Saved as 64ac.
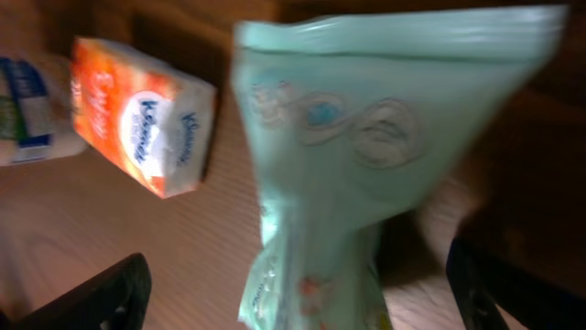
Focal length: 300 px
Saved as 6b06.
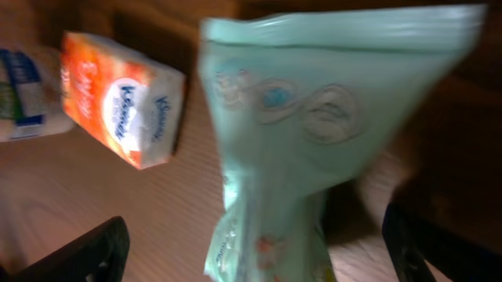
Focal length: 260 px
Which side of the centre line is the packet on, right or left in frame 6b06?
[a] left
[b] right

[a] left

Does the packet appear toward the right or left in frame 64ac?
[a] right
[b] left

[b] left

